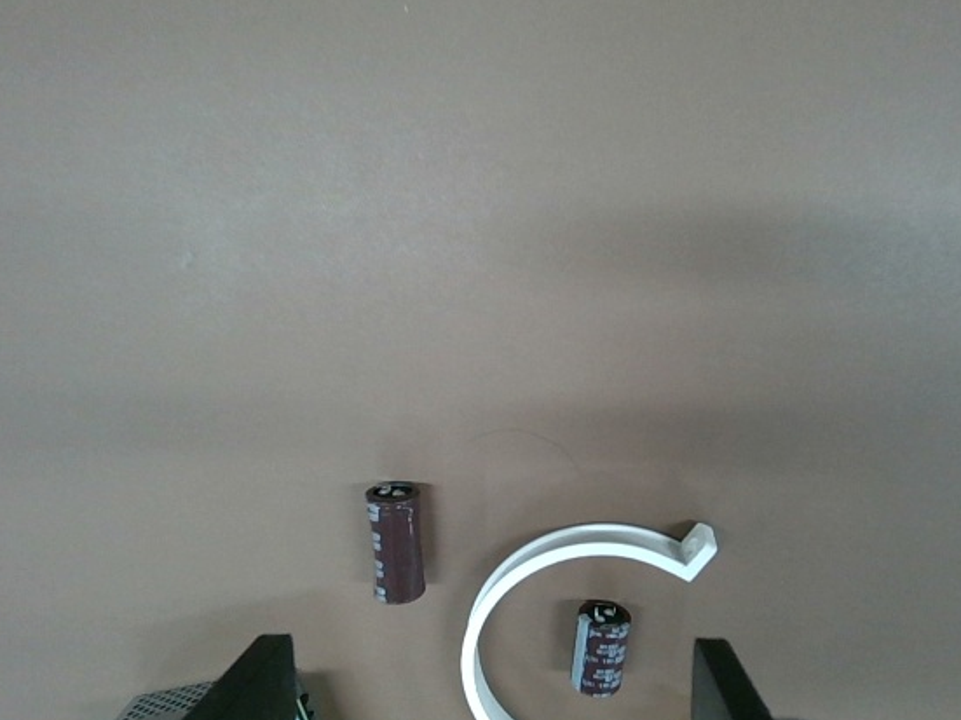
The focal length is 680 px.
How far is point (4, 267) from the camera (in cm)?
35.1
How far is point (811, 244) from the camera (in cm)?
34.1
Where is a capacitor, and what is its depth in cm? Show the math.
Position in the image: (393, 499)
Opposite edges: (391, 481), (398, 603)
Apparent span = √((398 − 391)² + (603 − 481)²) = 122 px
Actual span ≈ 6.6 cm
Depth = focal length × actual span ÷ apparent span = 680 × 6.6 ÷ 122 = 36.8 cm
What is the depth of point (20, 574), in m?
0.40
